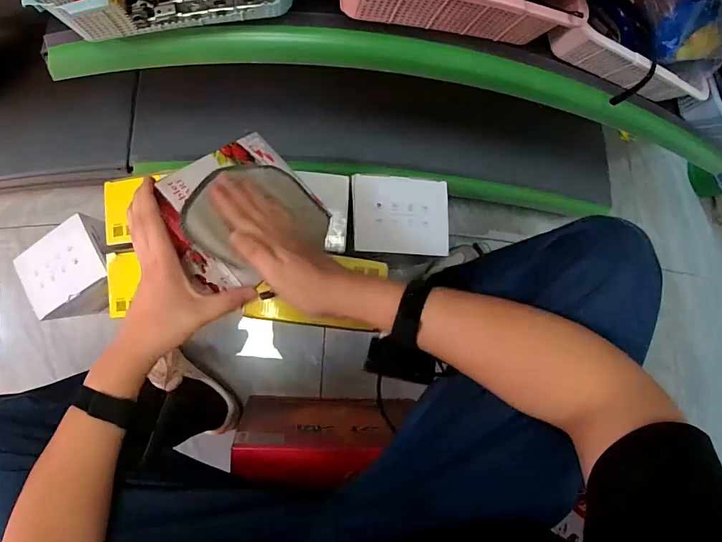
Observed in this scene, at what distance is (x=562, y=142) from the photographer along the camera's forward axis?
2.864ft

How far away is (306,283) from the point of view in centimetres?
41.1

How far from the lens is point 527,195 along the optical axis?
3.030 ft

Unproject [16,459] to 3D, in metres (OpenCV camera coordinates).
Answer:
(-0.309, 0.168, 0.285)

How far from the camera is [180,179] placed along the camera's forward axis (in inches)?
16.99

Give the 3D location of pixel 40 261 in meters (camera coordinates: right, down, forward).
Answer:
(-0.489, -0.030, 0.557)

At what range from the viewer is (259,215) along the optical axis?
464mm

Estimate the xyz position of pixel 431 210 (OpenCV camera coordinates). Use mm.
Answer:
(109, -93, 667)

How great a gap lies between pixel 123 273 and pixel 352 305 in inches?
14.28

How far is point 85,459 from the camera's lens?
287 millimetres

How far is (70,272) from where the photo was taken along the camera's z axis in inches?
22.23

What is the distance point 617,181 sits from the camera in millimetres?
1030

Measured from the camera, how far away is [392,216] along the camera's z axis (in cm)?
65.7
